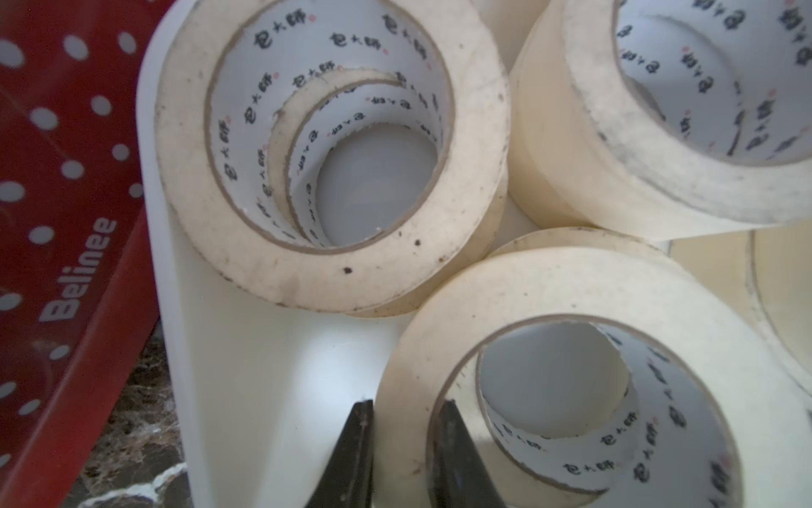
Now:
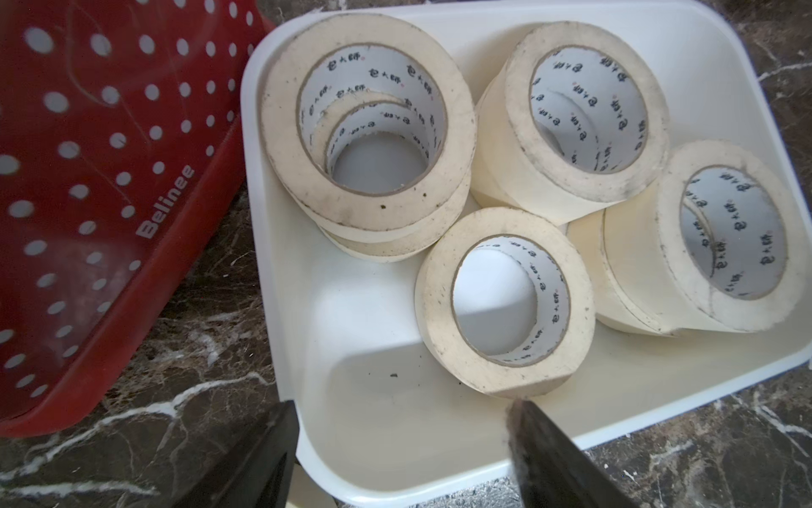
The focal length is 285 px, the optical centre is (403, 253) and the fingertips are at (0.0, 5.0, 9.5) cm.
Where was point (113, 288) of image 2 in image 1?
[36, 385]
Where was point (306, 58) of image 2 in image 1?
[216, 35]
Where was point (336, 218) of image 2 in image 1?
[274, 296]
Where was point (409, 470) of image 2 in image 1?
out of view
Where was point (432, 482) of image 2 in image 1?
out of view
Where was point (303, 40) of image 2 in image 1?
[209, 5]
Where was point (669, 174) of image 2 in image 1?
out of view
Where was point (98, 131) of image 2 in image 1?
out of view
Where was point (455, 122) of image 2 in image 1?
[468, 104]
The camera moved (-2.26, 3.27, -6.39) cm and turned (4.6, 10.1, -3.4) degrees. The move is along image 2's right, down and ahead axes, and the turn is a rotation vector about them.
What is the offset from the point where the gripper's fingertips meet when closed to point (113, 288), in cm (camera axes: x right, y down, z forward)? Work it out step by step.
Same point in image 1: (36, 385)
Lens distortion: small
Corrected for the turn = (36, 385) rotated by (-4.6, -10.1, 3.4) degrees = (-178, 431)
Parallax in x = -178 - 113 = -291 px
Pixels from centre = -178 - 403 = -581 px
Depth = (focal length * move right - pixels from centre * move ahead) / parallax = (285 * (-2.26) - (-581) * (-6.39)) / (-291) = (-644.1 - 3712.59) / (-291) = -4356.69 / (-291) = 15.0 cm
Right of the camera = (x - centre x) * depth / focal length = (113 - 403) * 15.0 / 285 = -15.3 cm
Down from the camera = (y - centre y) * depth / focal length = (288 - 253) * 15.0 / 285 = 1.8 cm
From the fingertips = (right, down, depth) - fingertips = (-15.3, 1.8, 15.0) - (0.0, 5.0, 9.5) = (-15.3, -3.2, 5.5) cm
Between the fingers? no
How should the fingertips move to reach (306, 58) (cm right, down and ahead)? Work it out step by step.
Same point in image 1: (216, 35)
Lens distortion: small
Corrected for the turn = (216, 35) rotated by (-4.6, -10.1, 3.4) degrees = (164, 30)
Parallax in x = 164 - 306 = -142 px
Pixels from centre = 164 - 403 = -239 px
Depth = (focal length * move right - pixels from centre * move ahead) / parallax = (285 * (-2.26) - (-239) * (-6.39)) / (-142) = (-644.1 - 1527.21) / (-142) = -2171.31 / (-142) = 15.3 cm
Right of the camera ≈ -5.2 cm
Down from the camera ≈ -9.8 cm
From the fingertips = (right, down, depth) - fingertips = (-5.2, -9.8, 15.3) - (0.0, 5.0, 9.5) = (-5.2, -14.8, 5.8) cm
Between the fingers? no
